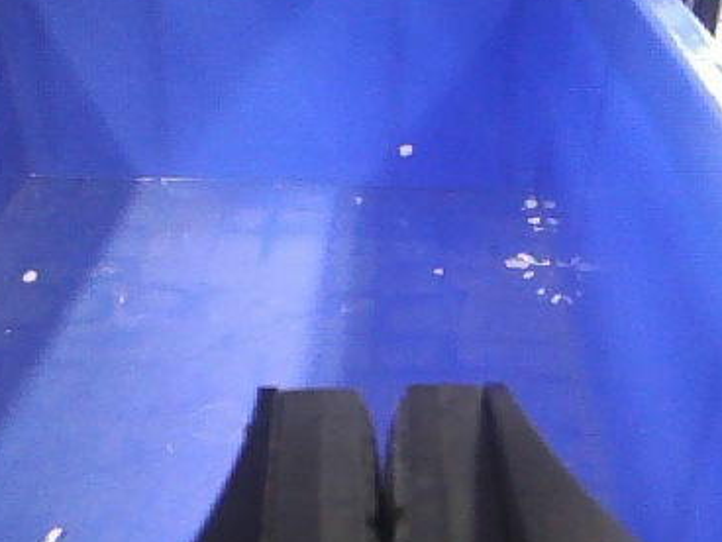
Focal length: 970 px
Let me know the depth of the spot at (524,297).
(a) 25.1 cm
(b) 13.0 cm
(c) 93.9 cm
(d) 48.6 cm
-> (d)
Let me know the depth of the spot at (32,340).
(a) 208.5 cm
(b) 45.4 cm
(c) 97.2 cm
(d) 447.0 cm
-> (b)
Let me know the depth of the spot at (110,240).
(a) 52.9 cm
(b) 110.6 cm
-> (a)
